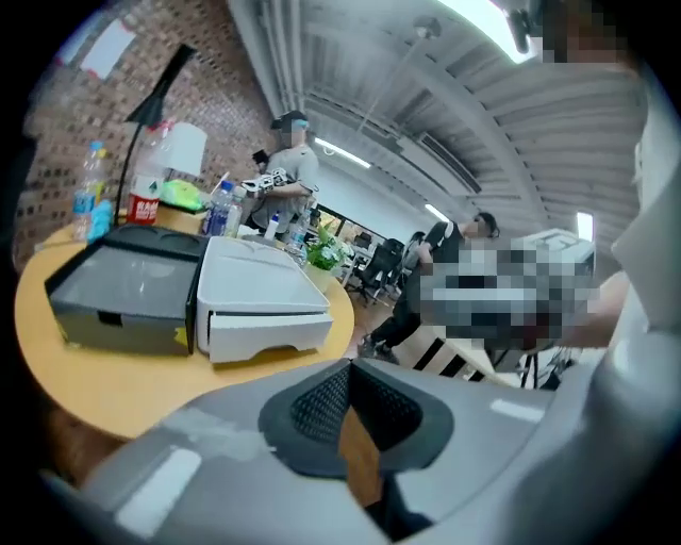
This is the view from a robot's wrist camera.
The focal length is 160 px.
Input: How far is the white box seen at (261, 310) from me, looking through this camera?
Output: That's 18.9 cm.
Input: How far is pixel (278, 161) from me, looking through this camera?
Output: That's 91.6 cm.
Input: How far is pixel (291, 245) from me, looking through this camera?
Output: That's 72.0 cm.
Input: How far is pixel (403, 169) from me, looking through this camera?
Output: That's 303.2 cm.
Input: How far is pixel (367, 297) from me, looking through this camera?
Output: That's 268.5 cm.
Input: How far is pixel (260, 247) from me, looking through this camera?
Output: That's 37.1 cm.
